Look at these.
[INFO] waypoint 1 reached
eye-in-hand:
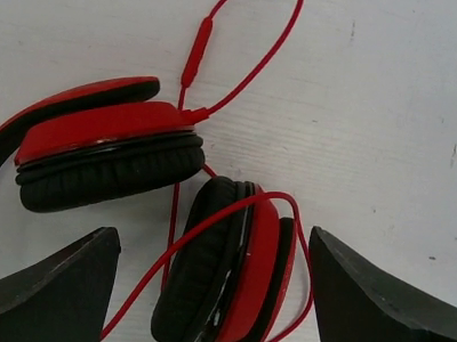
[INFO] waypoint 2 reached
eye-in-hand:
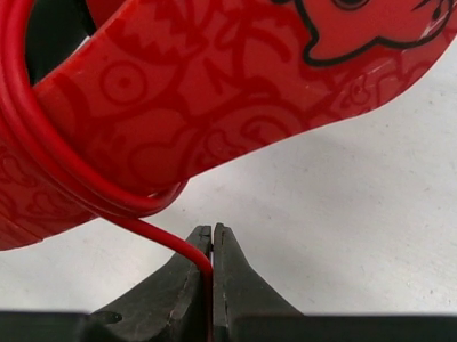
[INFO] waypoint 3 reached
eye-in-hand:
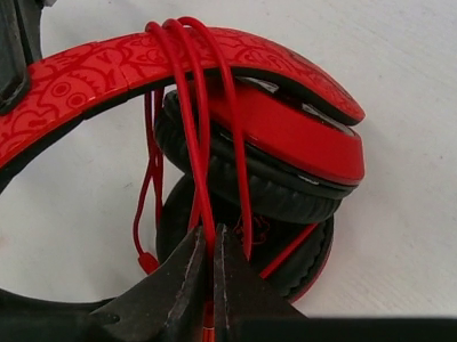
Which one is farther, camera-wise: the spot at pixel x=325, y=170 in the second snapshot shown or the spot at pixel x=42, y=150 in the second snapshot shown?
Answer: The spot at pixel x=325, y=170 in the second snapshot shown
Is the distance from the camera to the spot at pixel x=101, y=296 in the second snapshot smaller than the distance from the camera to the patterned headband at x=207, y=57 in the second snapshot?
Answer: No
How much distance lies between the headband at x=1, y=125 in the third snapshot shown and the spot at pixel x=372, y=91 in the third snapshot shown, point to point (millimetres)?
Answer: Roughly 221 mm
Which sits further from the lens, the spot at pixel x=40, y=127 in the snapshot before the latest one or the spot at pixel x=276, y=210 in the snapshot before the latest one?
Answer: The spot at pixel x=276, y=210 in the snapshot before the latest one
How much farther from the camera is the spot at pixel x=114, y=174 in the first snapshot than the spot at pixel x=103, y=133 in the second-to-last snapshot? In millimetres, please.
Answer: 106 mm
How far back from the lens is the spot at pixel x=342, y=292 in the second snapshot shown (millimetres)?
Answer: Roughly 238 mm
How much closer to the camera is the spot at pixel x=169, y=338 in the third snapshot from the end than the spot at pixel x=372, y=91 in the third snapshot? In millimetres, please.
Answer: 85 mm
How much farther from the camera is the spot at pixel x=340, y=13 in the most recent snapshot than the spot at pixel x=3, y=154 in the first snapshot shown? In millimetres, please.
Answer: 88 mm
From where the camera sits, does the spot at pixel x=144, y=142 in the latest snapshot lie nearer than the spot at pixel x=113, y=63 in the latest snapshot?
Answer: No
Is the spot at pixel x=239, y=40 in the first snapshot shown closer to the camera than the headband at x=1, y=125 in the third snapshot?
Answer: No
